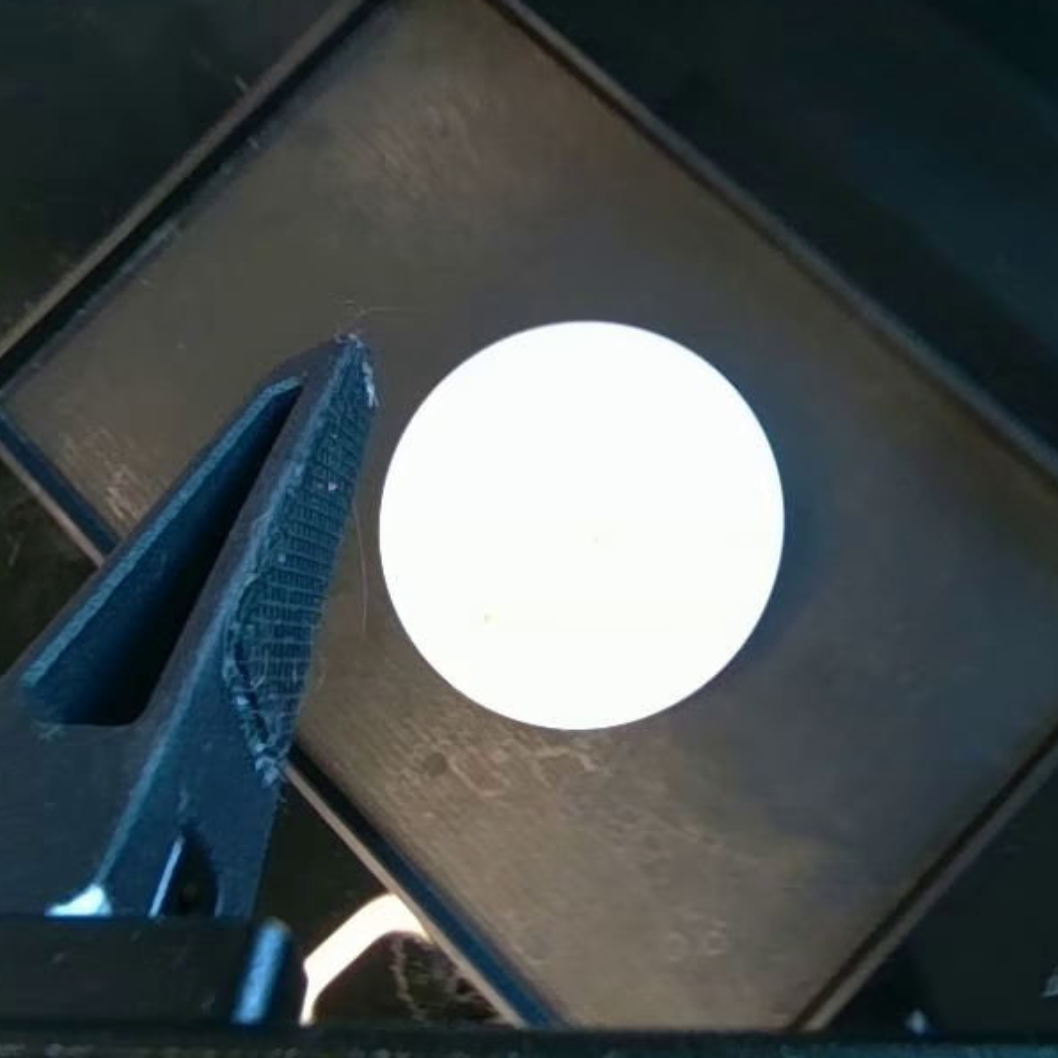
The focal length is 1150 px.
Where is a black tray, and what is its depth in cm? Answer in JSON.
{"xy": [673, 868], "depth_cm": 37.0}
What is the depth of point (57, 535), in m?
0.419
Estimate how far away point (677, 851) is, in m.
0.371
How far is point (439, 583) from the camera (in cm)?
35.1
